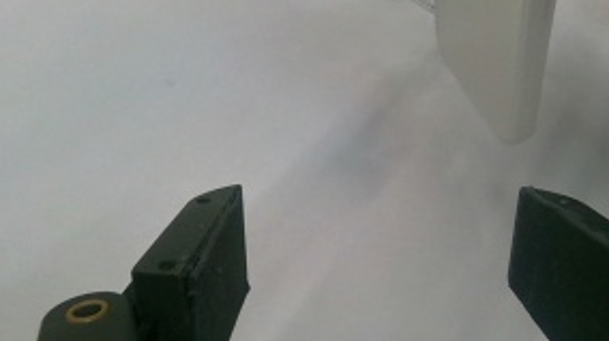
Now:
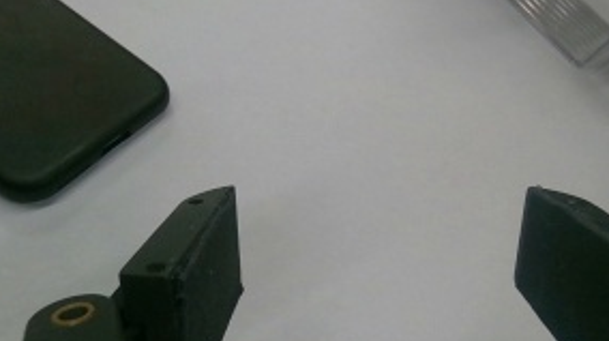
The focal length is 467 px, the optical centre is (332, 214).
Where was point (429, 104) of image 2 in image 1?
[281, 122]
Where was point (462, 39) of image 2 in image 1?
[303, 26]
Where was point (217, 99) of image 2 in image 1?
[6, 219]
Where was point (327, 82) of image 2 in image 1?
[148, 141]
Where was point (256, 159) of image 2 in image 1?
[76, 281]
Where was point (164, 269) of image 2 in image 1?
on the gripper
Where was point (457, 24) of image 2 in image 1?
[295, 9]
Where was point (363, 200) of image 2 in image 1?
hidden
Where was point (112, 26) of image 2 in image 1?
out of view
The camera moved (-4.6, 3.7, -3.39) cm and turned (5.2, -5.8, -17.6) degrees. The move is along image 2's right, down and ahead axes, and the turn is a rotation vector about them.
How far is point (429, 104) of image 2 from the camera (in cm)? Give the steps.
In image 1: (281, 122)
Lens distortion: small
Corrected for the turn = (281, 122) rotated by (-5.2, 5.8, 17.6) degrees = (351, 161)
Shift in x = 351 - 429 = -78 px
Pixels from centre = 351 - 332 = 19 px
Depth = (focal length * move right - pixels from centre * move ahead) / shift = (467 * (-4.6) - 19 * (-3.39)) / (-78) = (-2148.2 - (-64.41)) / (-78) = -2083.79 / (-78) = 26.7 cm
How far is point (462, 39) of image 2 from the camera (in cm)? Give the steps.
In image 1: (303, 26)
Lens distortion: small
Corrected for the turn = (303, 26) rotated by (-5.2, 5.8, 17.6) degrees = (400, 79)
Shift in x = 400 - 462 = -62 px
Pixels from centre = 400 - 332 = 68 px
Depth = (focal length * move right - pixels from centre * move ahead) / shift = (467 * (-4.6) - 68 * (-3.39)) / (-62) = (-2148.2 - (-230.52)) / (-62) = -1917.68 / (-62) = 30.9 cm
